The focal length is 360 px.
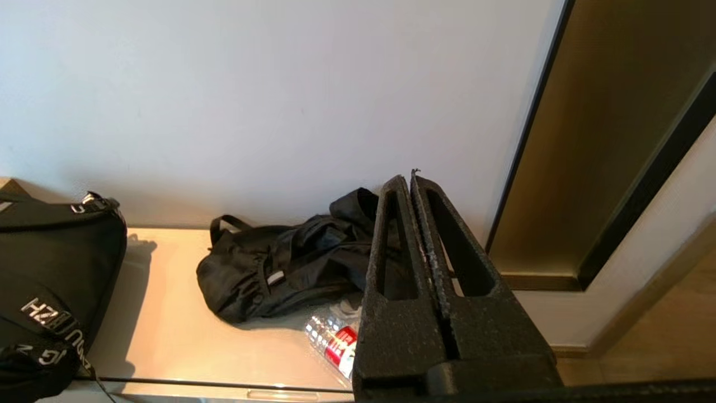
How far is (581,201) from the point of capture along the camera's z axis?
0.733 meters

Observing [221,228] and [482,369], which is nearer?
[482,369]

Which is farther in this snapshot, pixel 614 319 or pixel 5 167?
pixel 614 319

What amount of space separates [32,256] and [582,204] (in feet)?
3.295

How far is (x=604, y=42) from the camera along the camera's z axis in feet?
1.599

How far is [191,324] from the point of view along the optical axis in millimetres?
690

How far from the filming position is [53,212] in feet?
2.099

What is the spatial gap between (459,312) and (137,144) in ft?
2.545

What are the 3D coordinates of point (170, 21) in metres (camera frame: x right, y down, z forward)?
(-0.276, -0.268, 0.512)

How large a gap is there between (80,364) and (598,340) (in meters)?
1.400

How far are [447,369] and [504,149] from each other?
2.061 feet

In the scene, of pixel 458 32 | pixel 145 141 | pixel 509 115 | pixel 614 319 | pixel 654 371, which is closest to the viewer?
pixel 458 32

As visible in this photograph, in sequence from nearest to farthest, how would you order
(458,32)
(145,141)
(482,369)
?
(482,369) → (458,32) → (145,141)

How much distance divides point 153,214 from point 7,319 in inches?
14.66

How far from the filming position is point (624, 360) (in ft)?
4.452

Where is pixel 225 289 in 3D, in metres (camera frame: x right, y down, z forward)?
(-0.244, 0.147, 0.642)

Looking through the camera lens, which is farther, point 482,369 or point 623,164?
point 623,164

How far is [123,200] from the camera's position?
813 mm

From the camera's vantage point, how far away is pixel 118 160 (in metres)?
0.723

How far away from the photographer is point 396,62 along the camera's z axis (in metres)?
0.533

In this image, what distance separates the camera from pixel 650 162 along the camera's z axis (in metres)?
0.649

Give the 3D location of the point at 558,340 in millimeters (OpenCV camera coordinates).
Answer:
(668, 450, 1213)

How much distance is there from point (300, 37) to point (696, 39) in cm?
54.6
